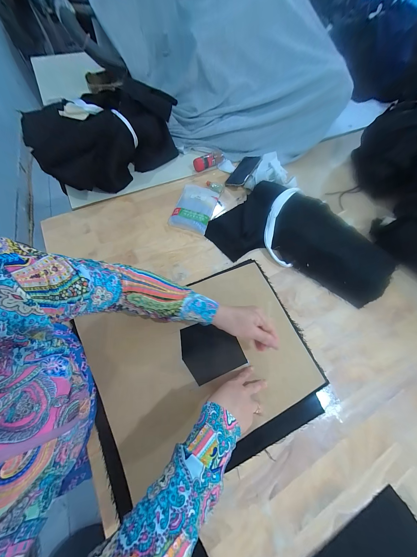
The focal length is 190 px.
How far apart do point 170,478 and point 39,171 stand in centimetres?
216.0

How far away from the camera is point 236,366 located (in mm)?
399

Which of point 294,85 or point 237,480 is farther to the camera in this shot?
point 294,85

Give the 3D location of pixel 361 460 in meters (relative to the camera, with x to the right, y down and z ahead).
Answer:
(0.285, 0.338, 0.358)

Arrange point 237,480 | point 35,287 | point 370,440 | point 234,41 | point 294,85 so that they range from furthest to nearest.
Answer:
point 294,85
point 234,41
point 370,440
point 237,480
point 35,287

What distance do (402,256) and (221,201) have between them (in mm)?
558

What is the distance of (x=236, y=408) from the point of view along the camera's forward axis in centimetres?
29.0

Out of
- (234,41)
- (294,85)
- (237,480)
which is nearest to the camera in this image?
(237,480)

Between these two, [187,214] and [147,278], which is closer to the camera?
[147,278]

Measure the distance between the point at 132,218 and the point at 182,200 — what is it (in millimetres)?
162

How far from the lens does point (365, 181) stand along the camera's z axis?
72.7 cm

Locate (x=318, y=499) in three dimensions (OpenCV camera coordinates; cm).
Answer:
(18.9, 37.9, 33.1)

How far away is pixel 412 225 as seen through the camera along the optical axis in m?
0.521

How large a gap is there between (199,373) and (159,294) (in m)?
0.181

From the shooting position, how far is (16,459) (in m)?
0.183

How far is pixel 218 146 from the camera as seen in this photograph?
71.9 centimetres

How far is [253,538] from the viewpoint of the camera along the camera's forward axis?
30.5cm

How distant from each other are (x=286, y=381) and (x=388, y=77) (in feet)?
4.673

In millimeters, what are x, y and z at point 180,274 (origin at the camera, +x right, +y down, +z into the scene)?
(-74, -11, 502)

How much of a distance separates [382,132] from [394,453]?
90.3cm

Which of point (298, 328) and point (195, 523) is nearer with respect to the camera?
point (195, 523)

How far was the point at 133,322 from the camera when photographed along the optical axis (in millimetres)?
421

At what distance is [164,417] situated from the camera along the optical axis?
1.151 ft
